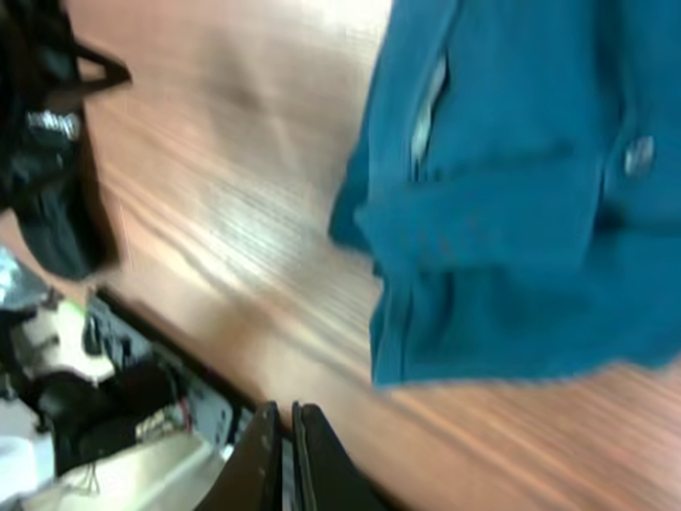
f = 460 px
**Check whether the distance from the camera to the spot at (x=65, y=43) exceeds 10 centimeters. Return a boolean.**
true

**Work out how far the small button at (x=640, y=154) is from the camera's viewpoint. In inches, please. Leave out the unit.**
10

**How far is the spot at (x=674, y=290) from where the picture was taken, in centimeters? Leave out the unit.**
25

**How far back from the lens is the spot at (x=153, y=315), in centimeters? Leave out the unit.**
50

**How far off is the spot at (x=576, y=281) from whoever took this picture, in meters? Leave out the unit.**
0.26

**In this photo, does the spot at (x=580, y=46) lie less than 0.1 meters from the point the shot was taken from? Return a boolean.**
false

